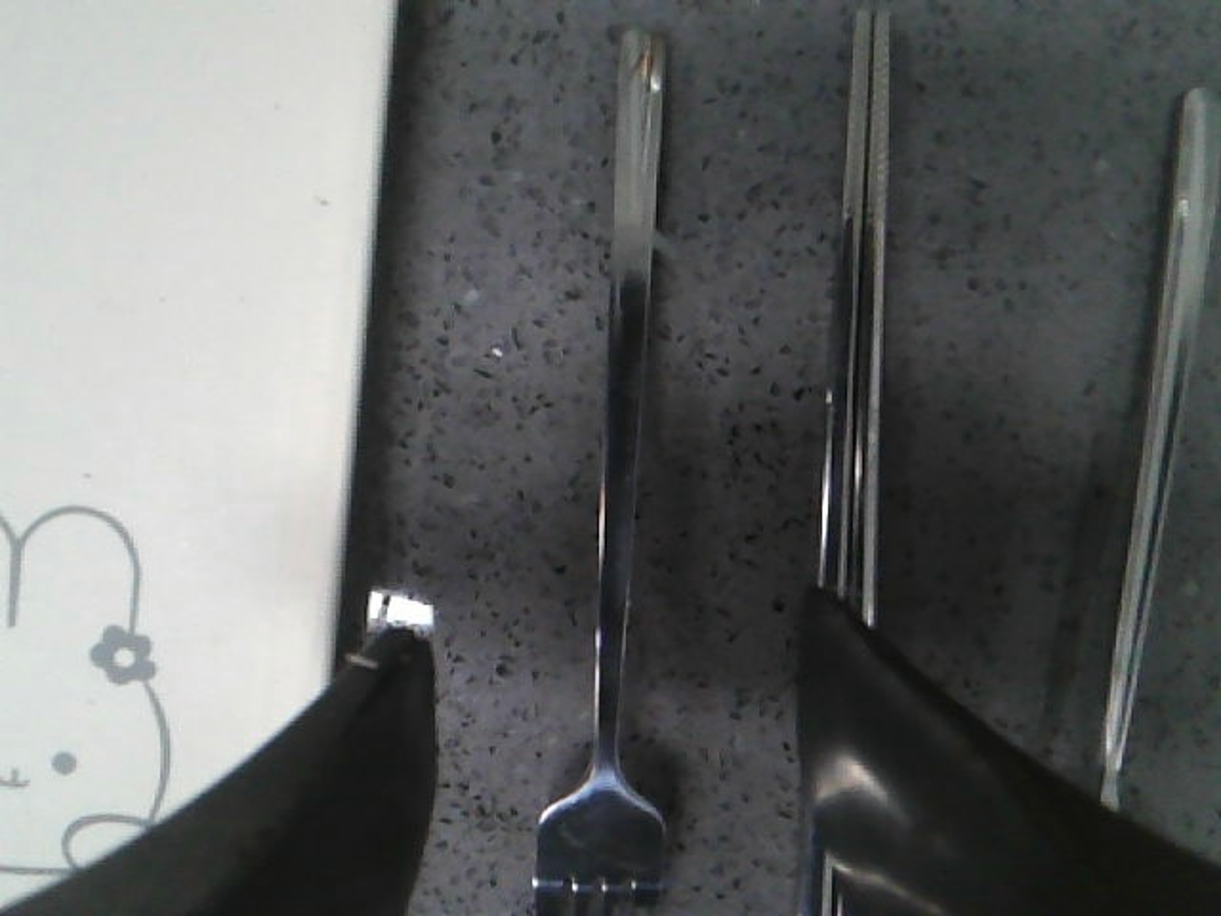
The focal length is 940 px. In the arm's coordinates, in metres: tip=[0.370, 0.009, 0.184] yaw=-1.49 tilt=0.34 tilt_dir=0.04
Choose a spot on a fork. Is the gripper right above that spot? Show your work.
Fork: at (600, 863)
Spot straight below the gripper: (619, 593)
Offset right in the image ≈ -0.005 m
Offset up in the image ≈ -0.052 m
Image right, in the arm's axes = (cos(yaw), sin(yaw)) = (cos(-1.49), sin(-1.49)) = (0.081, -0.997)
Image up, in the arm's axes = (-sin(yaw), cos(yaw)) = (0.997, 0.081)
Move = offset right · image right + offset up · image up = -0.005 · (0.081, -0.997) + (-0.052) · (0.997, 0.081) = (-0.052, 0.001) m
Target = tip + move = (0.370, 0.009) + (-0.052, 0.001) = (0.318, 0.010) m
Distance to move = √((-0.052)² + 0.001²) = 0.052 m
Lined up (within 0.02 m)? 0.052 ≥ 0.02, so no
